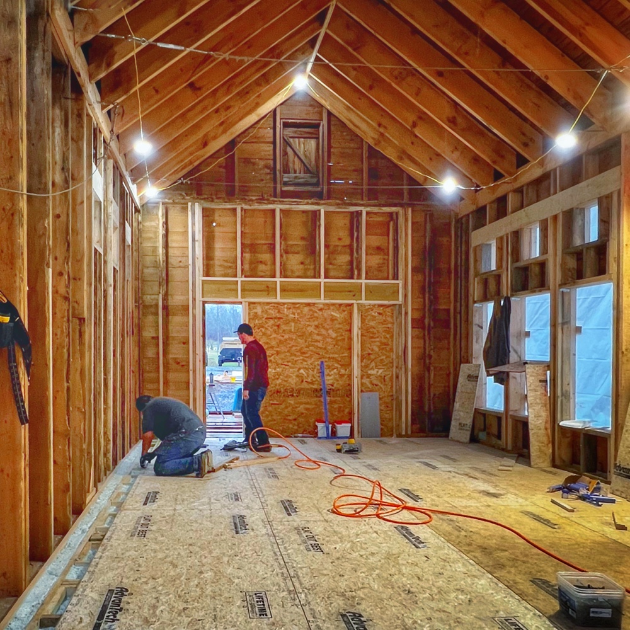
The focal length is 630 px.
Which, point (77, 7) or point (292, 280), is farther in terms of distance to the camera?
point (292, 280)

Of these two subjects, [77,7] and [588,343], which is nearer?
[77,7]

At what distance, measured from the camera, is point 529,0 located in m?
5.67

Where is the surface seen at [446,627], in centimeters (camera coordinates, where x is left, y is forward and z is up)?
(-61, 292, -145)

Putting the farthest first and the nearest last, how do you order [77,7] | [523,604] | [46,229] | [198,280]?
[198,280]
[77,7]
[46,229]
[523,604]

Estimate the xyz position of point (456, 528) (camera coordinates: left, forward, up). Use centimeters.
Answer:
(-104, 462, -157)

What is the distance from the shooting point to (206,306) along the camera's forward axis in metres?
10.0

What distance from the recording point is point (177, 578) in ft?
11.6

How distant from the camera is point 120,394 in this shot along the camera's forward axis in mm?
7516

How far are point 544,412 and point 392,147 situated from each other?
15.8 feet

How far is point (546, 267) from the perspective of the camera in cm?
769

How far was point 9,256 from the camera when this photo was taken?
328 cm

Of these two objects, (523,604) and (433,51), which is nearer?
(523,604)

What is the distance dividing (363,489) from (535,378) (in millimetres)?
2741

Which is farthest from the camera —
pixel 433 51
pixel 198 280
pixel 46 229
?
pixel 198 280

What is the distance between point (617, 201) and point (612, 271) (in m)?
0.68

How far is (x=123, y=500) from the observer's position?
5.45 meters

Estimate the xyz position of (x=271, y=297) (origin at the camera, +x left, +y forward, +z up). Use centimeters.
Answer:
(69, 1005, 29)

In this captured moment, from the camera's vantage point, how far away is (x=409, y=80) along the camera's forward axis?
7.97 m

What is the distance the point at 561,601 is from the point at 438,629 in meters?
0.68

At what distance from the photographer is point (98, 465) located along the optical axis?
19.5 ft

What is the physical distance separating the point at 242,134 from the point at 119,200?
3.17 m

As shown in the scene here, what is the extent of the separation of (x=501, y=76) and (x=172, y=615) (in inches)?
253
